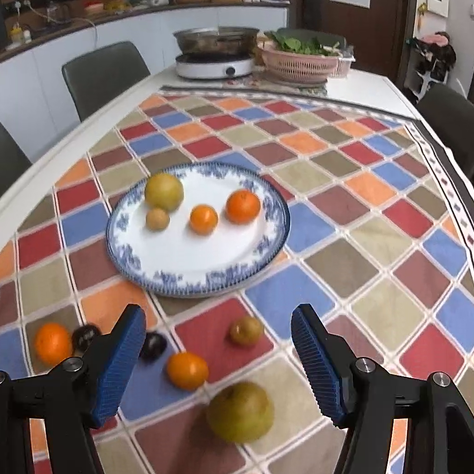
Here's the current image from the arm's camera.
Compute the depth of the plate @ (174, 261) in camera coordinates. It's roughly 11.7 inches from the lens.
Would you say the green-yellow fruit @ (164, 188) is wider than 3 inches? No
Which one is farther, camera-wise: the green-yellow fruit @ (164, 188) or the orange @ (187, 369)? The green-yellow fruit is further away.
